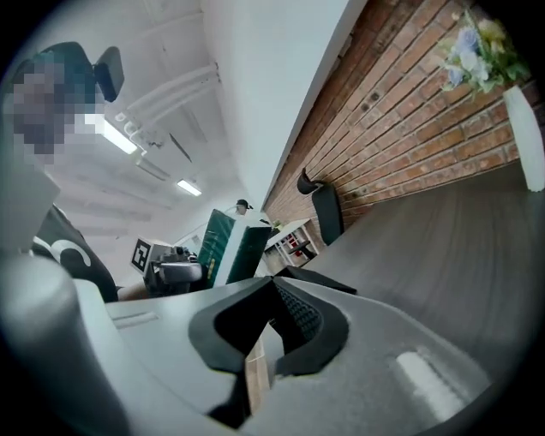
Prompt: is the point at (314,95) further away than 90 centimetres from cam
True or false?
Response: False

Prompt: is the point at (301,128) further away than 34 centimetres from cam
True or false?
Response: True

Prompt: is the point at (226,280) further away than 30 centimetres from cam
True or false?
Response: False

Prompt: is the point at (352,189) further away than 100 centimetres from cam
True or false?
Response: False

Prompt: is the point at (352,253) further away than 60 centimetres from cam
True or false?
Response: False

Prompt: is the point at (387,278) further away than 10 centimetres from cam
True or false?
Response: True

